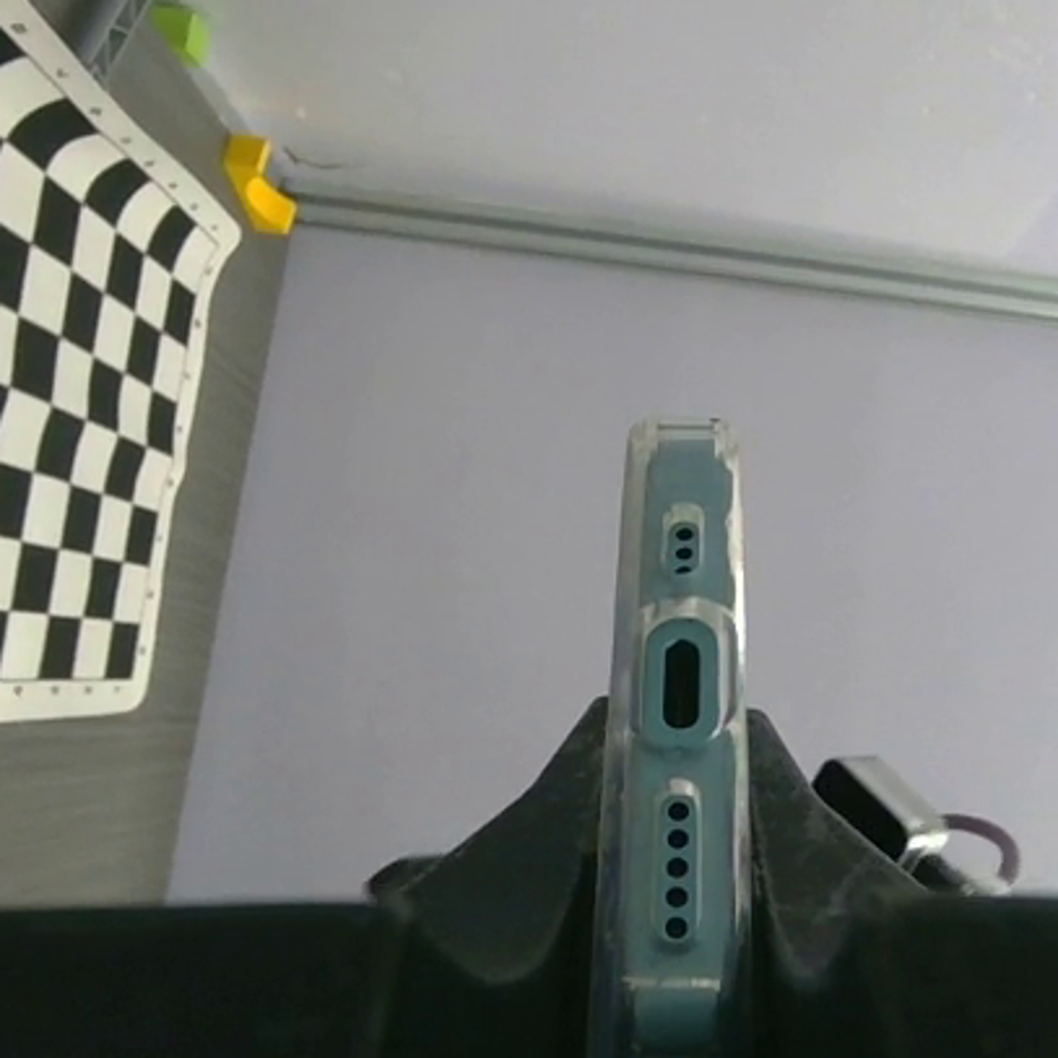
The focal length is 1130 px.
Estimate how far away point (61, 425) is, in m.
0.610
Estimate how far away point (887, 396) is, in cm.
93.4
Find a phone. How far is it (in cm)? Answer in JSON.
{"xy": [669, 1028], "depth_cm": 7.6}
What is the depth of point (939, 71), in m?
0.666
